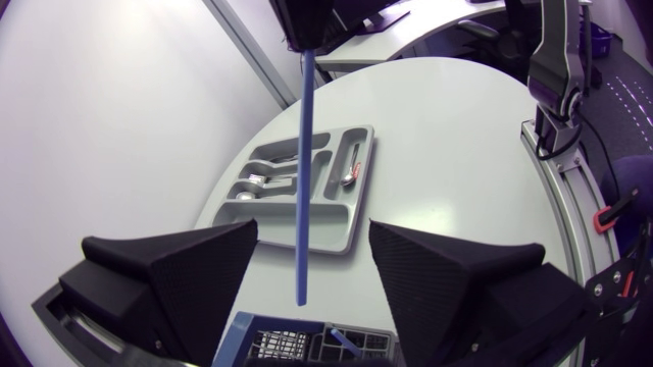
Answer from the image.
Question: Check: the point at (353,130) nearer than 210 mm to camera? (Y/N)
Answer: N

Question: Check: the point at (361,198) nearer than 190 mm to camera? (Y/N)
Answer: N

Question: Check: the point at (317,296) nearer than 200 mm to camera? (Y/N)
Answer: N

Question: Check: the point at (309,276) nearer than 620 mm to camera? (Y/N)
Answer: Y

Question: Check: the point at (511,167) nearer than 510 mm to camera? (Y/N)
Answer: Y

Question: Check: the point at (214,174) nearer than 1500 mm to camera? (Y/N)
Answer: Y

